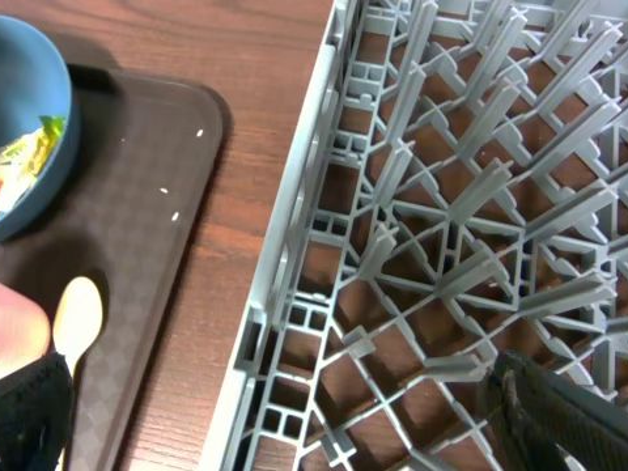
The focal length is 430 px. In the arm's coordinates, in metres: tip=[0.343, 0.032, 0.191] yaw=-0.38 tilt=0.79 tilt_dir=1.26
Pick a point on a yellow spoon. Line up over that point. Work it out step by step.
Yellow spoon: at (76, 327)
Spot straight below the gripper: (293, 393)
Gap right in the picture ≈ -0.150 m
Gap up in the picture ≈ 0.041 m
Picture right, in the arm's axes = (cos(yaw), sin(yaw)) = (cos(-0.38), sin(-0.38)) = (0.929, -0.371)
Picture up, in the arm's axes = (-sin(yaw), cos(yaw)) = (0.371, 0.929)
Move = gap right × picture right + gap up × picture up = -0.150 × (0.929, -0.371) + 0.041 × (0.371, 0.929) = (-0.124, 0.094) m
Target = tip + move = (0.343, 0.032) + (-0.124, 0.094) = (0.219, 0.126) m
Length of the move = √((-0.124)² + 0.094²) = 0.156 m
Lined up to begin with (within 0.02 m)? 0.156 ≥ 0.02, so no
